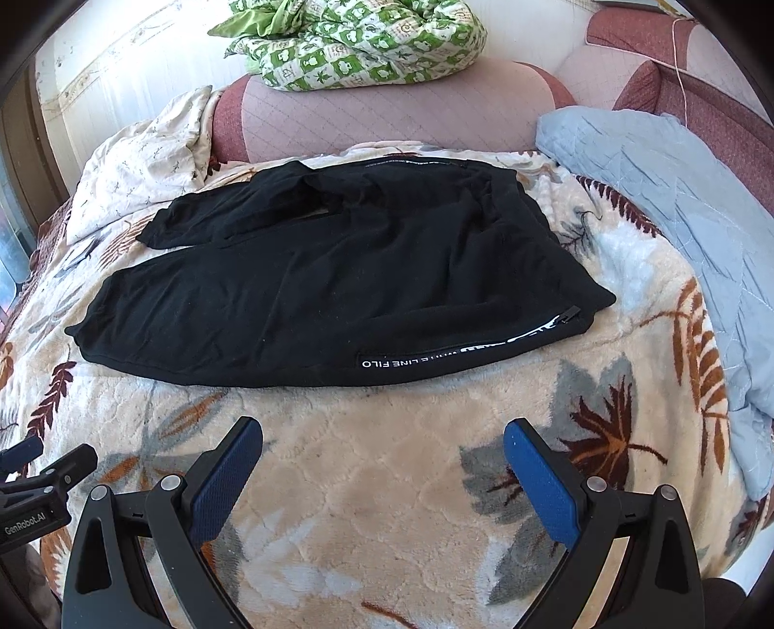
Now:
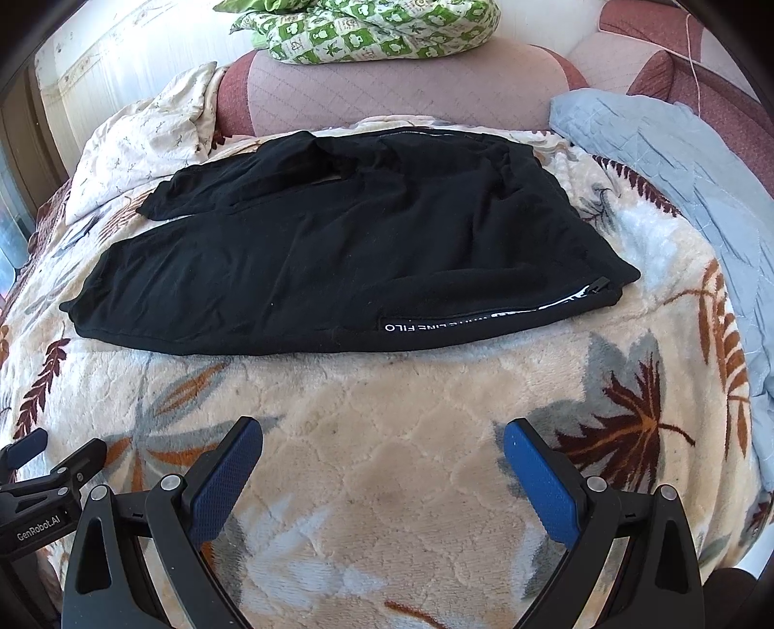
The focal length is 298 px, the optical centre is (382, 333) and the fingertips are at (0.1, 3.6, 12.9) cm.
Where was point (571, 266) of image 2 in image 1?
[544, 296]
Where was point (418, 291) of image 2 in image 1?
[396, 328]
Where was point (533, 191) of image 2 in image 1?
[512, 221]
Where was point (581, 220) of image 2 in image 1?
[560, 246]
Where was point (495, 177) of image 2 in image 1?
[475, 209]
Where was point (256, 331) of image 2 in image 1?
[250, 365]
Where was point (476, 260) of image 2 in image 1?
[452, 295]
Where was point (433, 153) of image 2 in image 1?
[416, 187]
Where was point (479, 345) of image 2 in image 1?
[449, 377]
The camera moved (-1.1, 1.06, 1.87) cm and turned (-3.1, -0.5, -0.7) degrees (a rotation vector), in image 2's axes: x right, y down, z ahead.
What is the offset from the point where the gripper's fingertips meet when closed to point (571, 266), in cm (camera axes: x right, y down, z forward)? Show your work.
In image 1: (544, 296)
Lens distortion: too large to triangulate
Depth ≈ 18.2 cm
Right of the camera ≈ 13.8 cm
Down from the camera ≈ -4.9 cm
Offset = (right, down, depth) − fingertips = (13.8, -4.9, 18.2) − (0.1, 3.6, 12.9) = (13.7, -8.5, 5.3) cm
If I closed now, would that point be between the fingertips? no
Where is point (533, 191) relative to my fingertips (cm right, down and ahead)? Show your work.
In image 1: (512, 221)
Lens distortion: too large to triangulate
Depth ≈ 22.5 cm
Right of the camera ≈ 13.9 cm
Down from the camera ≈ -13.0 cm
Offset = (right, down, depth) − fingertips = (13.9, -13.0, 22.5) − (0.1, 3.6, 12.9) = (13.8, -16.6, 9.6) cm
If I closed now, would that point be between the fingertips? no
